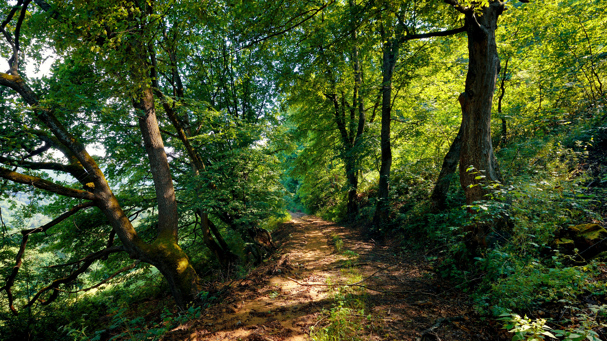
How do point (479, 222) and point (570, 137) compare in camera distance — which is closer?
point (479, 222)

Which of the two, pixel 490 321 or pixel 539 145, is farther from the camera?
pixel 539 145

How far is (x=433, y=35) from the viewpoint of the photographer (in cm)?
487

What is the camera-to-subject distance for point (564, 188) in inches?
158

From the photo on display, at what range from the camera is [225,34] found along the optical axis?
9.77m

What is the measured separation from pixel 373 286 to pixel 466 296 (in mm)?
1524

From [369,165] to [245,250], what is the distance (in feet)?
24.4

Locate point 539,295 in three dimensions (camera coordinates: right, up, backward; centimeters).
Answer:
(279, -147, -266)

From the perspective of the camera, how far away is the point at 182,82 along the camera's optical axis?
10.8 meters

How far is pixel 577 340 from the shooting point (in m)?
1.81

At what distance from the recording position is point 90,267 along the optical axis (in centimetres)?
1102

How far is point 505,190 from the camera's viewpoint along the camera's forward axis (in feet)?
11.6

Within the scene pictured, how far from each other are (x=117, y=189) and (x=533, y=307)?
11.5m

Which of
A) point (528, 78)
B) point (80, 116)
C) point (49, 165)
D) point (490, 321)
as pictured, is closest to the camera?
point (490, 321)

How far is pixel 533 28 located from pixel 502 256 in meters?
10.6

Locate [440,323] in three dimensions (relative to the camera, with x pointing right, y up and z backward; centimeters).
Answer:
(185, -208, -305)

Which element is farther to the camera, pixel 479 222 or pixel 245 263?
pixel 245 263

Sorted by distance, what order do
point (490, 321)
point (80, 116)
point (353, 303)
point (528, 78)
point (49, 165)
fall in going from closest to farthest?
point (490, 321) → point (353, 303) → point (49, 165) → point (80, 116) → point (528, 78)

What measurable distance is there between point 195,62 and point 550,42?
44.4 ft

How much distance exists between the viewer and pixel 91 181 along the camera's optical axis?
5242 mm

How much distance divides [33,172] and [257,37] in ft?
21.4

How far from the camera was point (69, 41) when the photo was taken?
13.2 ft

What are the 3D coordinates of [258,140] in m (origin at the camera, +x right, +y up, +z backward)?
(-1.89, 1.24, -9.38)
